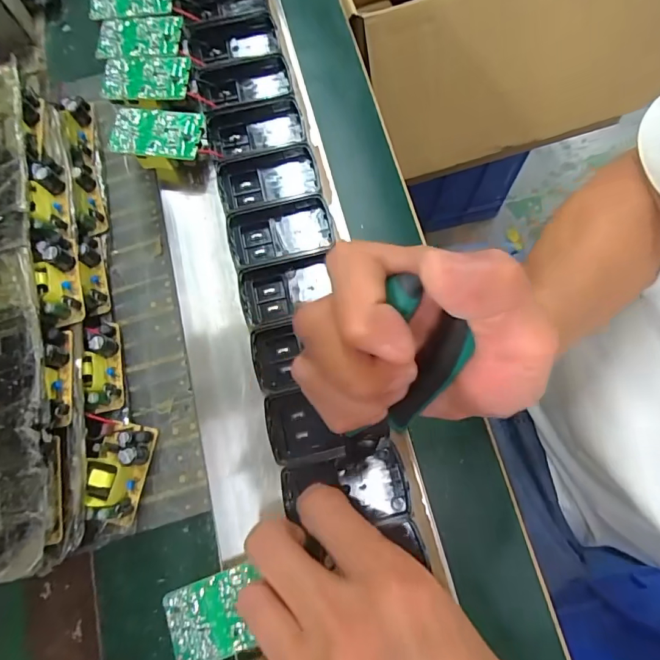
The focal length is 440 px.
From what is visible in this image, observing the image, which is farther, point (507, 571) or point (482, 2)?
point (482, 2)

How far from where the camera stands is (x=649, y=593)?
54.9cm

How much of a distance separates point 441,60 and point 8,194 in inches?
18.57

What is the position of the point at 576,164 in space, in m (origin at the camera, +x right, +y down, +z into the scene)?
(0.656, -0.441, 1.165)

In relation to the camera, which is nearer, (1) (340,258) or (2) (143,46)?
(1) (340,258)

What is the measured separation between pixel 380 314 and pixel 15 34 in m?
0.486

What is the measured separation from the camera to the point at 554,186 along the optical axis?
1190 mm

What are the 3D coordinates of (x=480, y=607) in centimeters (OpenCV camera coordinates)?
(10.1, 18.6, 29.3)

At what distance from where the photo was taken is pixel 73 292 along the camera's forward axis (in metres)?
0.304

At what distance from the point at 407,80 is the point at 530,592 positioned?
0.541m

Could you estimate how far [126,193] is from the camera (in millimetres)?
369

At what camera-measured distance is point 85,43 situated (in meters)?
0.433

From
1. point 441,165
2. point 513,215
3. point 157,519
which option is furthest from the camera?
point 513,215

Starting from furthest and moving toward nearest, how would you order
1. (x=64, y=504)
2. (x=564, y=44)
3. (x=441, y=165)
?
(x=441, y=165), (x=564, y=44), (x=64, y=504)

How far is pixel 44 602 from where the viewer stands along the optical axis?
296 mm

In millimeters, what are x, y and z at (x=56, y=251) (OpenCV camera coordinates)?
(-184, -53, 294)

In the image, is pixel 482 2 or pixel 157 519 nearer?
pixel 157 519

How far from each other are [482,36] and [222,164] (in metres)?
0.378

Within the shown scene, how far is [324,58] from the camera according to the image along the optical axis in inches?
16.19

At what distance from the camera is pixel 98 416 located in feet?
1.006

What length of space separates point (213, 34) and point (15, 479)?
34.7 centimetres

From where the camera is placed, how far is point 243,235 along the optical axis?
0.312 meters

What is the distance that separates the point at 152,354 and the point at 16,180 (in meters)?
0.148
